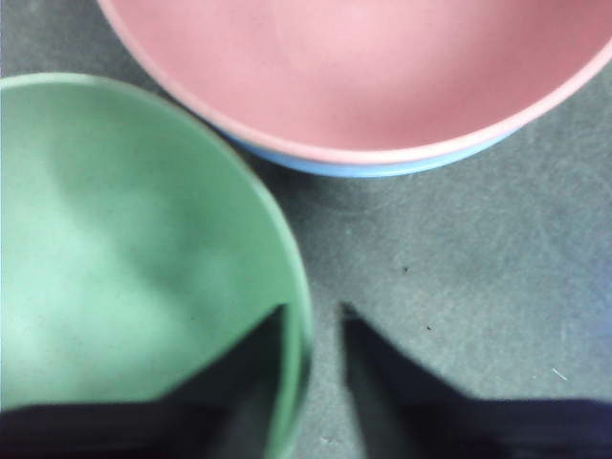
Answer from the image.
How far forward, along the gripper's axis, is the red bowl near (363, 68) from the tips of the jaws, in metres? approximately 0.093 m
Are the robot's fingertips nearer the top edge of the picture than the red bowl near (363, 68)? no
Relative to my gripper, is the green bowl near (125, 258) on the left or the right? left
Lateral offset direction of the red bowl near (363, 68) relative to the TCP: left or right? right
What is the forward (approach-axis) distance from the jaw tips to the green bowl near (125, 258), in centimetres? approximately 7.5 cm
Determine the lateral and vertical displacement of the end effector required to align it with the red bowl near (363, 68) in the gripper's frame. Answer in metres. right 0.021 m; up 0.071 m
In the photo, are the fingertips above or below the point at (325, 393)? above
